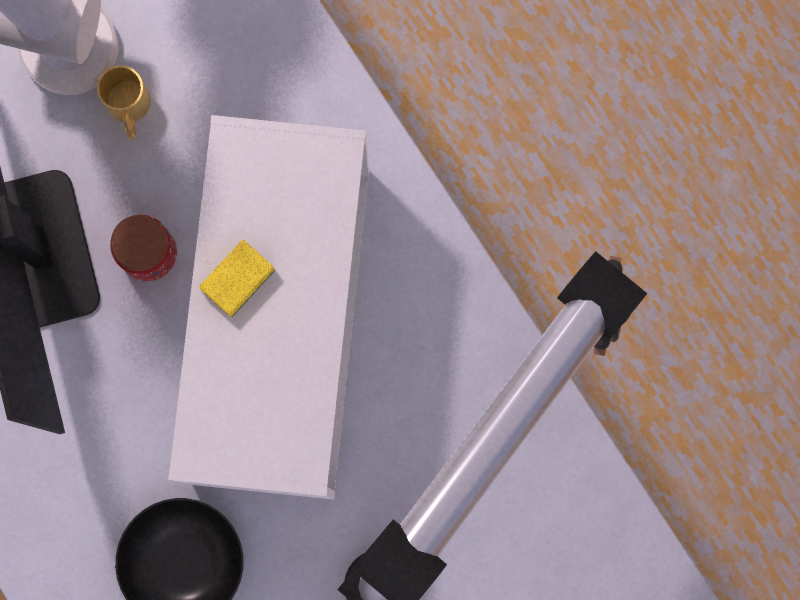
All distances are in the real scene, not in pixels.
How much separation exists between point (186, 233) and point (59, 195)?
0.19 metres

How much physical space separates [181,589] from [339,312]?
50.9 cm

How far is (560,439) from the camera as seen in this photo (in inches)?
104.28

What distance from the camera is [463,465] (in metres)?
2.19

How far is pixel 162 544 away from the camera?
8.620 feet

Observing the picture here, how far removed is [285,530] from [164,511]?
0.17 metres

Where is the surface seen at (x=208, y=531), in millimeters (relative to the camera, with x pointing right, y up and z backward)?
(-273, -330, -2624)

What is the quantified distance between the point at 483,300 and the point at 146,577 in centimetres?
62.4

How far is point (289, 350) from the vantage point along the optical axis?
2.39 metres

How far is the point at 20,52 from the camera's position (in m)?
2.69

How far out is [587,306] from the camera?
225.6cm

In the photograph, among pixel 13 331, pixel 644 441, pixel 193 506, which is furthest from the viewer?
pixel 644 441

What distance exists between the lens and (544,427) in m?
2.65

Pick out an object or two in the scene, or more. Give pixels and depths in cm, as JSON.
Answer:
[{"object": "mug", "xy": [124, 96], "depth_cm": 270.9}, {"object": "jar", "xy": [143, 247], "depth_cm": 258.4}]

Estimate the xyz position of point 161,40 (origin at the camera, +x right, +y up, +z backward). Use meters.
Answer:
(-0.353, 0.384, -2.723)

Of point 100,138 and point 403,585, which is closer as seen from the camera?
point 403,585

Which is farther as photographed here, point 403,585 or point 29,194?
point 29,194

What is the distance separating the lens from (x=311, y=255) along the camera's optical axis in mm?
2408
